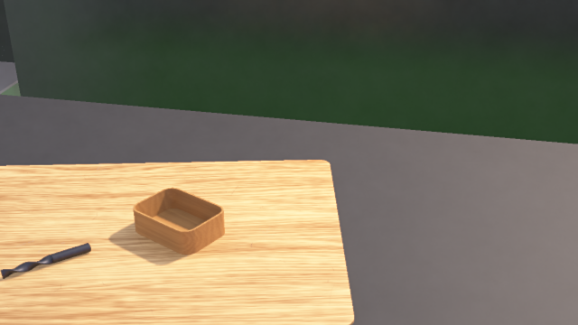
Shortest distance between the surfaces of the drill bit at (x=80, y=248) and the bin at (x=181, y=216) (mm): 51
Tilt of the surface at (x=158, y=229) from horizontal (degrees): 90
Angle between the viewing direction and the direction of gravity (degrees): 63
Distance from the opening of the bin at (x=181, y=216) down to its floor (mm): 24
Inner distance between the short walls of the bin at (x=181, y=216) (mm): 78
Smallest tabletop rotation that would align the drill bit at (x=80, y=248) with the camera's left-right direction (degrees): 32
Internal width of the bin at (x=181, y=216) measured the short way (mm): 56
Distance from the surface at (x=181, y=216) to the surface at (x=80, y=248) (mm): 111
